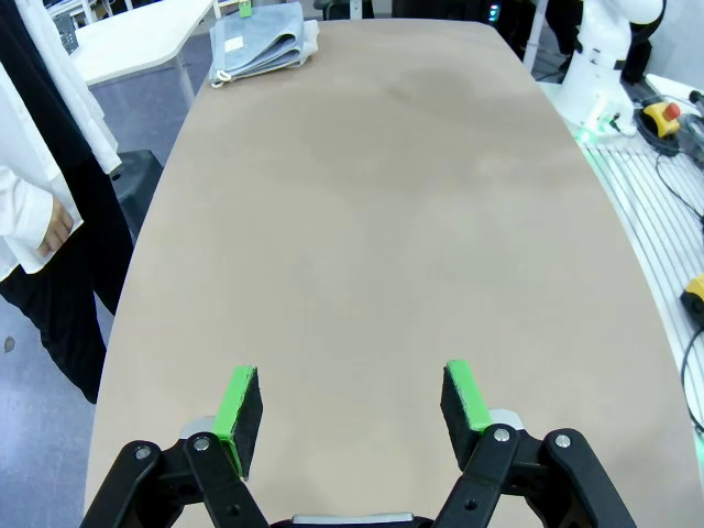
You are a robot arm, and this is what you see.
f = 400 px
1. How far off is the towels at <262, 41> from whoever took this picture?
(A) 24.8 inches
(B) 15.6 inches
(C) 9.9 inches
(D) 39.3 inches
A
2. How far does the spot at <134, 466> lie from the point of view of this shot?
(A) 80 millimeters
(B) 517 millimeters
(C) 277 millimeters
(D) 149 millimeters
A
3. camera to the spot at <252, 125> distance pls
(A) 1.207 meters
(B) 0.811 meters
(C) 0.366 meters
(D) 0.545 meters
D
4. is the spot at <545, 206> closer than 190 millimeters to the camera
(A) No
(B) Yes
A
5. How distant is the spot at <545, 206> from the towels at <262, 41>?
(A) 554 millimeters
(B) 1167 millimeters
A
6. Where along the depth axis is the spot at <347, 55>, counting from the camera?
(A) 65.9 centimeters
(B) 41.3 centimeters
A
